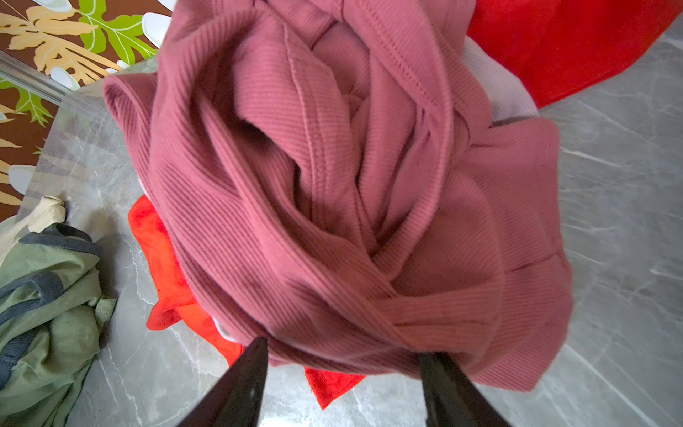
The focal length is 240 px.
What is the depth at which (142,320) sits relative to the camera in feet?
0.958

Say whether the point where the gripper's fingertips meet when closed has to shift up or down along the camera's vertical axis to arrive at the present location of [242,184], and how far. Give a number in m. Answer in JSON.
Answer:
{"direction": "up", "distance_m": 0.059}

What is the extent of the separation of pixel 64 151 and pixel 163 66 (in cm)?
65.6

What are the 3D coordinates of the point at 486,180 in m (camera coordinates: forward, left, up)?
(0.120, -0.073, 0.015)

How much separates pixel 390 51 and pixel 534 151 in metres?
0.095

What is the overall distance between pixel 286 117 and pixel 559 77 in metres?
0.226

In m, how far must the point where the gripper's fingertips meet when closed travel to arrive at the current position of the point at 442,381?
0.039

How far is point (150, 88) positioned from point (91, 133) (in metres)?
0.533

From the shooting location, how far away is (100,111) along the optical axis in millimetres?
481

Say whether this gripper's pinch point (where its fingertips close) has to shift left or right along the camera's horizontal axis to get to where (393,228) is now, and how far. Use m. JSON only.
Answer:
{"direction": "right", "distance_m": 0.024}

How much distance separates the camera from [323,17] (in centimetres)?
11.7

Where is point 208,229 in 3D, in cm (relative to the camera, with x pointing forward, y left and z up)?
(8.7, 4.8, -0.6)

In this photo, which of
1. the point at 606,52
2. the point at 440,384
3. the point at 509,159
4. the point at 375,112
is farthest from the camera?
the point at 606,52

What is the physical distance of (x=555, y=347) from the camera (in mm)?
129

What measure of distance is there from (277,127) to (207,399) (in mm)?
78

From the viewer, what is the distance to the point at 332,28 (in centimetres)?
11.9

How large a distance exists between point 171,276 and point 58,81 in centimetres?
77.8

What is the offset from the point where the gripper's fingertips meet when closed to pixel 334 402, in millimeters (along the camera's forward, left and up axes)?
(97, 5, -92)

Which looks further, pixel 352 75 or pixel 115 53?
pixel 115 53

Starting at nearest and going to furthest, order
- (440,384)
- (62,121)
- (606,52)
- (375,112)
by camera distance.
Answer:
(440,384) < (375,112) < (606,52) < (62,121)

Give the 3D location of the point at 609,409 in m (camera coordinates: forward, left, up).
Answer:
(0.139, -0.156, -0.107)

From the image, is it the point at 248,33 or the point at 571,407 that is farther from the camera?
the point at 571,407

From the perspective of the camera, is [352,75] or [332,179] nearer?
[332,179]

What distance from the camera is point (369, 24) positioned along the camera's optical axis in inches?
4.00

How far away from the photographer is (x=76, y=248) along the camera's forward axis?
0.296 m

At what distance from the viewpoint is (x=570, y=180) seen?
0.173 meters

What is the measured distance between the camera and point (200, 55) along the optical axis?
0.082 m
